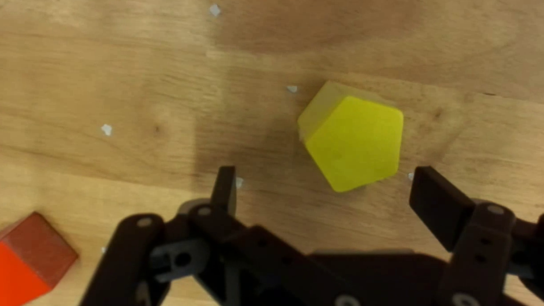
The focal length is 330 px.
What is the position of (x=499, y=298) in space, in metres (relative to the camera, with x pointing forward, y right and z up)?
(0.073, 0.050, -0.032)

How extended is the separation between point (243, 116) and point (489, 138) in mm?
131

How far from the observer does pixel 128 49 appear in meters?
0.16

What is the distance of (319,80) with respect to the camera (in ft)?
0.54

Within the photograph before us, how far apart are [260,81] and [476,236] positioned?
0.370ft

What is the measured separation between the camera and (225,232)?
0.327ft

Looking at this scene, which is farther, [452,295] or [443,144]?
[443,144]

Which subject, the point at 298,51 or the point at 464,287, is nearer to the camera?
the point at 464,287

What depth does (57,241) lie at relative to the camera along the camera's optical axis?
0.19 meters

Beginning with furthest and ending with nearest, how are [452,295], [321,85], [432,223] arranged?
[321,85] > [432,223] > [452,295]

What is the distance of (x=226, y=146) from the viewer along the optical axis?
17.7 centimetres

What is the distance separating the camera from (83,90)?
0.549 ft

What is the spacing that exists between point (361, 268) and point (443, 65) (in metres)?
0.12

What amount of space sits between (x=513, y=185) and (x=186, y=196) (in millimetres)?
184

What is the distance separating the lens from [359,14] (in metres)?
0.15

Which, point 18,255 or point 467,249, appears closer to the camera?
point 467,249

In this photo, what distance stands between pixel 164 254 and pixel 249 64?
9.8 cm

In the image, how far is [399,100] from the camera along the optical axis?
0.17 m

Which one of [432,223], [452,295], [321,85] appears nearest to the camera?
[452,295]

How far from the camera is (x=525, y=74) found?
16.4 cm

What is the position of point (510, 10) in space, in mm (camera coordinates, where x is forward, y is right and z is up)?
(155, 112, 67)

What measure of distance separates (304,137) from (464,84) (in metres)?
0.09

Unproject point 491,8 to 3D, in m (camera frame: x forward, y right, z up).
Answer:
(0.155, 0.103, 0.068)
